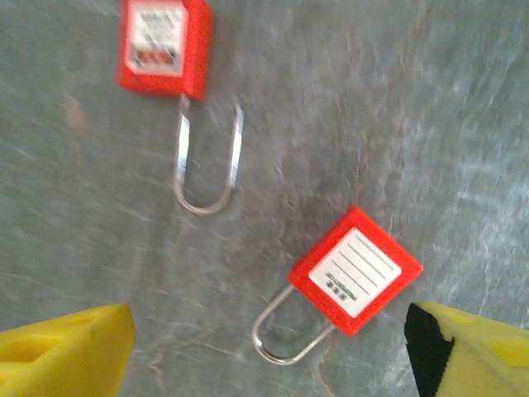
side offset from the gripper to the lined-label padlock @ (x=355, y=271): 1.5 in to the right
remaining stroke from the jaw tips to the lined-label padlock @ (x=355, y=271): 1.7 in
